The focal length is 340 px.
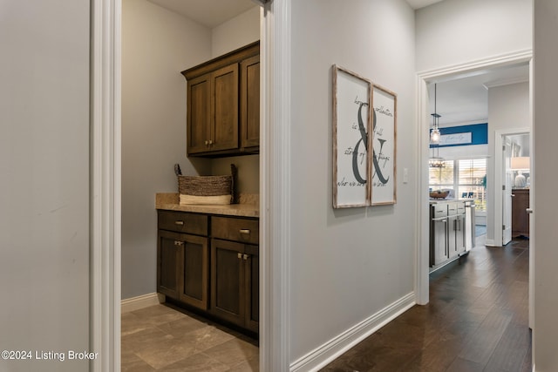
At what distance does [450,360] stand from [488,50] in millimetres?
2337

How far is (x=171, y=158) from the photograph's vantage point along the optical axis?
322 cm

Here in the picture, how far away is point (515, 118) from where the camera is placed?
5.79 meters

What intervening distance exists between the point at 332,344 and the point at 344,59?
1.83m

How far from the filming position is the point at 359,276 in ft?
7.70

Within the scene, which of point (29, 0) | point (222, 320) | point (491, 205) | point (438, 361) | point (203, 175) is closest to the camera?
point (29, 0)

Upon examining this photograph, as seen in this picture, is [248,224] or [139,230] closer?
[248,224]

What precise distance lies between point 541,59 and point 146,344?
2.71 meters

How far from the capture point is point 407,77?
2.95 meters

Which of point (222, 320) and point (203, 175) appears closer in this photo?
point (222, 320)

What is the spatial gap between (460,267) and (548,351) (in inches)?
131

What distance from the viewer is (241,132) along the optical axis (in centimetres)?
282

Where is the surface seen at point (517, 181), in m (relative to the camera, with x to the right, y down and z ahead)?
(5.25, -0.10, 7.38)

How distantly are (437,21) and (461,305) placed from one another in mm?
2545

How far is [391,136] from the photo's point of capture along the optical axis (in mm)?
2689

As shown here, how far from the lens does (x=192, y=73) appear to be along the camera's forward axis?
324 cm

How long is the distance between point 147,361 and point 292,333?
3.14 feet

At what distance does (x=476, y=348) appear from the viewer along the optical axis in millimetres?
2203

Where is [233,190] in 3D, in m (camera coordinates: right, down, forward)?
(-0.44, 0.04, 3.20)

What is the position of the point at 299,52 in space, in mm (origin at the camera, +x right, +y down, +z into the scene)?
(113, -738, 1854)

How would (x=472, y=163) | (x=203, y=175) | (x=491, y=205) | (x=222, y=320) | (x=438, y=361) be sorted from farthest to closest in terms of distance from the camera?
(x=472, y=163), (x=491, y=205), (x=203, y=175), (x=222, y=320), (x=438, y=361)

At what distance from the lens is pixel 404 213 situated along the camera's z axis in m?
2.89

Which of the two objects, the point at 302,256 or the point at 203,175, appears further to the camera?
the point at 203,175
